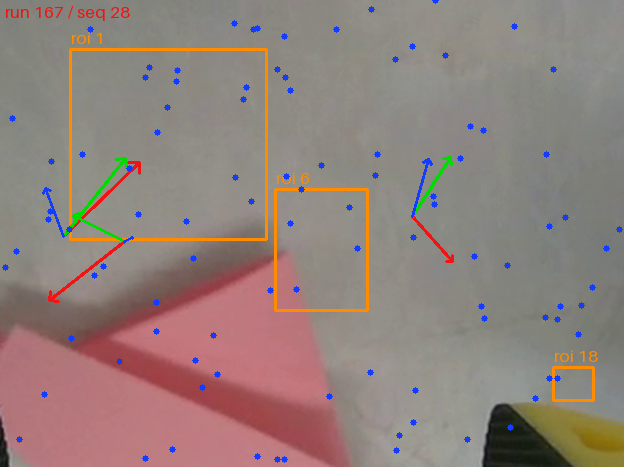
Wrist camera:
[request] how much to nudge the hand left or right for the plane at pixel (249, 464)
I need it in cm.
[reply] right 0.2
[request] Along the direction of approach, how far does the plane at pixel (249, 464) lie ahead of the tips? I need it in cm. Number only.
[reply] 5.5
